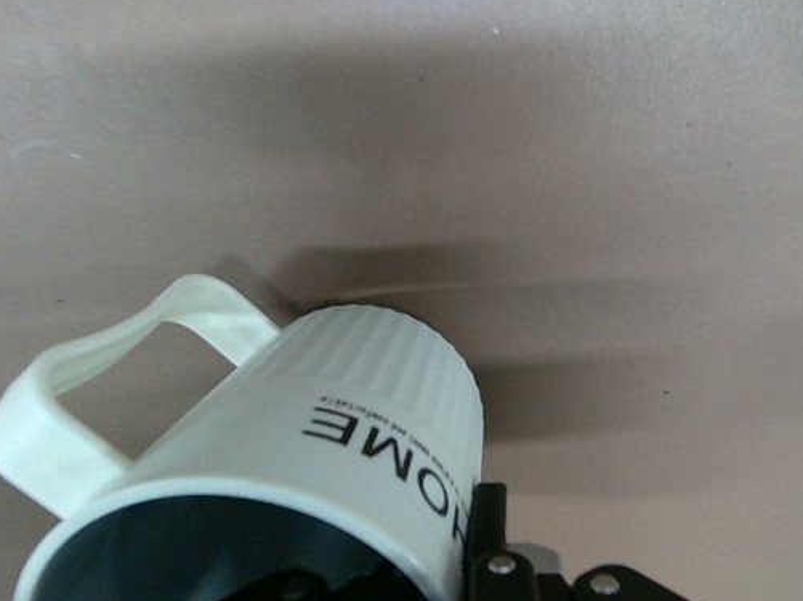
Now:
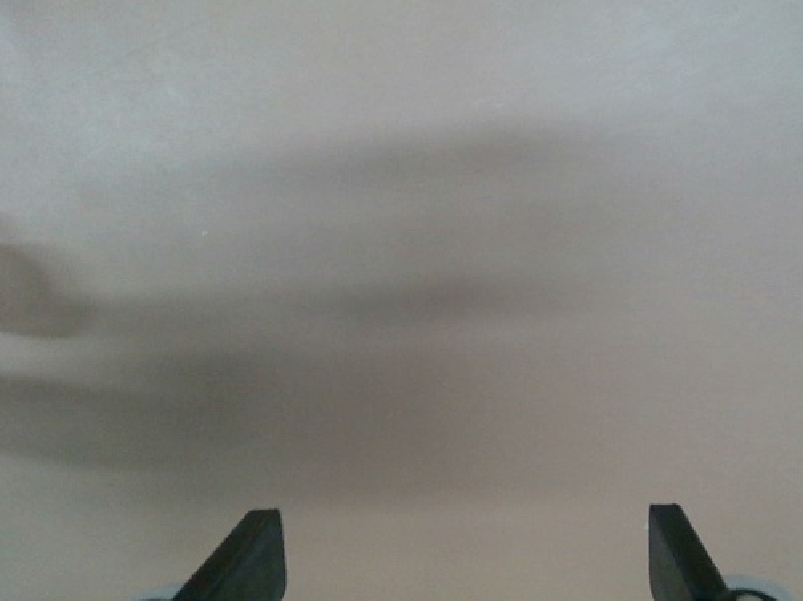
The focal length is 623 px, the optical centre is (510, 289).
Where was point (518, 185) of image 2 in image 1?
[149, 338]
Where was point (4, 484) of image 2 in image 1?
out of view
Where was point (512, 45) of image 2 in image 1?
[66, 28]
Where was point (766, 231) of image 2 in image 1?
[679, 424]
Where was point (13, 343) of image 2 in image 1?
out of view
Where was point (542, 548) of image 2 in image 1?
out of view
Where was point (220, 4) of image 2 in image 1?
out of view
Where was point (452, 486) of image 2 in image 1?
out of view
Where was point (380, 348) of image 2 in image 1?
out of view
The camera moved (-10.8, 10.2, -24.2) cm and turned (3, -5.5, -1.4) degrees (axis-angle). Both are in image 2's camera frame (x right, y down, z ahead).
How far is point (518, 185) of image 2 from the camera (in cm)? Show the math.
Same point in image 1: (149, 338)
Lens distortion: small
With the camera's turn undone = (149, 338) rotated by (-3, 5.5, 1.4) degrees = (222, 360)
Shift in x = 222 - 518 = -296 px
Pixels from centre = 222 - 510 = -288 px
Depth = (focal length * move right - pixels from centre * move ahead) / shift = (623 * (-10.8) - (-288) * (-24.2)) / (-296) = (-6728.4 - 6969.6) / (-296) = -13698 / (-296) = 46.3 cm
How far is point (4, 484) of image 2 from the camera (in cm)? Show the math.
Same point in image 1: out of view, so can't triangulate
Depth ≈ 59.8 cm
